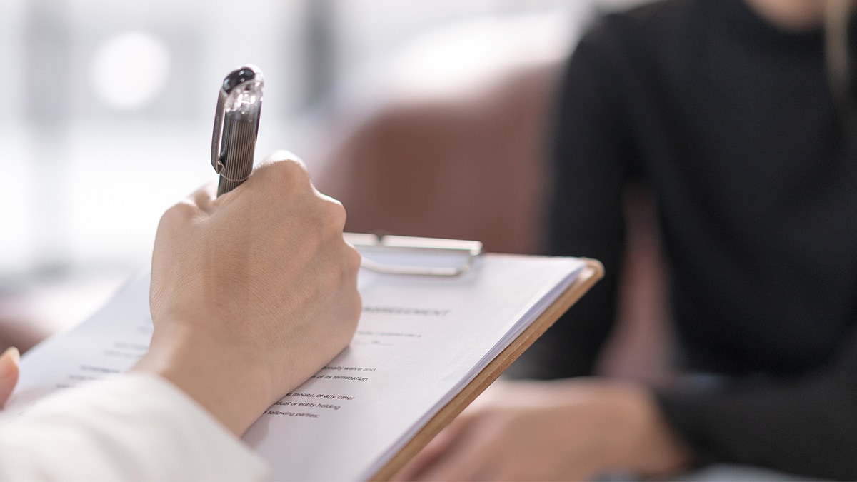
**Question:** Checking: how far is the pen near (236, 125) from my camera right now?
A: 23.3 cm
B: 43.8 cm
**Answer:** B

